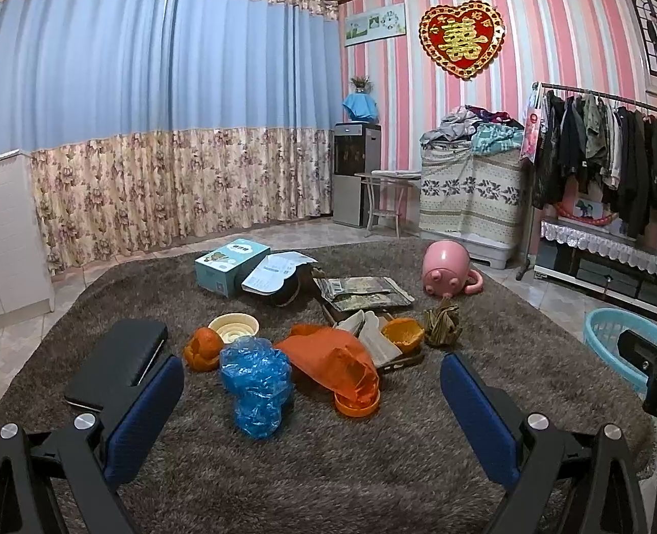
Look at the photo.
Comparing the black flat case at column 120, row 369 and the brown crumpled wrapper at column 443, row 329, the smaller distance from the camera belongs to the black flat case.
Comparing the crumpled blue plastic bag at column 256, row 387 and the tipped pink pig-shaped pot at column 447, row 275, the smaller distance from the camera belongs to the crumpled blue plastic bag.
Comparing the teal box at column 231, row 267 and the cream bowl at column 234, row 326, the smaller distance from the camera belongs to the cream bowl.
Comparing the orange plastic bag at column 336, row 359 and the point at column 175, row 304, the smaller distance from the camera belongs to the orange plastic bag at column 336, row 359.
